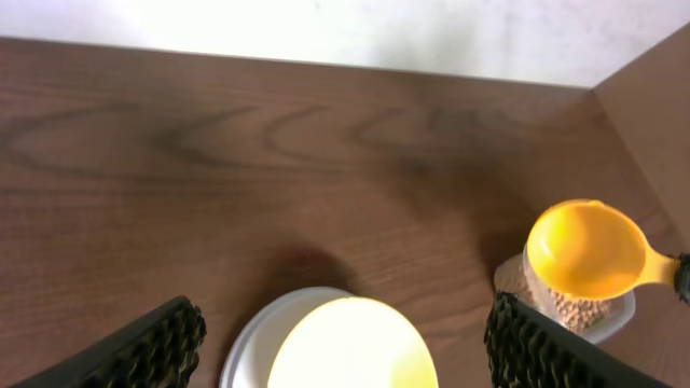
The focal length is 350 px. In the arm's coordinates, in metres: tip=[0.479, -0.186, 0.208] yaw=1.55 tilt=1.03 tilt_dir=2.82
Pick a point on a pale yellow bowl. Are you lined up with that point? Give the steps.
Pale yellow bowl: at (353, 346)
Spot straight below the gripper: (222, 359)
Gap right in the picture ≈ 0.082 m
Gap up in the picture ≈ 0.009 m
Picture right, in the arm's axes = (cos(yaw), sin(yaw)) = (cos(1.55), sin(1.55)) = (0.021, 1.000)
Picture up, in the arm's axes = (-sin(yaw), cos(yaw)) = (-1.000, 0.021)
Move = gap right · picture right + gap up · picture up = 0.082 · (0.021, 1.000) + 0.009 · (-1.000, 0.021) = (-0.007, 0.082) m
New position = tip + move = (0.479, -0.186) + (-0.007, 0.082) = (0.472, -0.104) m
Distance to move = √((-0.007)² + 0.082²) = 0.082 m
Lined up (within 0.02 m)? 0.082 ≥ 0.02, so no
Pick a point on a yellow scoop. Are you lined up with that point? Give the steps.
Yellow scoop: at (593, 257)
Spot straight below the gripper: (222, 359)
Gap right in the picture ≈ 0.203 m
Gap up in the picture ≈ 0.060 m
Picture right, in the arm's axes = (cos(yaw), sin(yaw)) = (cos(1.55), sin(1.55)) = (0.021, 1.000)
Picture up, in the arm's axes = (-sin(yaw), cos(yaw)) = (-1.000, 0.021)
Move = gap right · picture right + gap up · picture up = 0.203 · (0.021, 1.000) + 0.060 · (-1.000, 0.021) = (-0.056, 0.204) m
New position = tip + move = (0.479, -0.186) + (-0.056, 0.204) = (0.423, 0.018) m
Distance to move = √((-0.056)² + 0.204²) = 0.212 m
Lined up (within 0.02 m)? 0.212 ≥ 0.02, so no
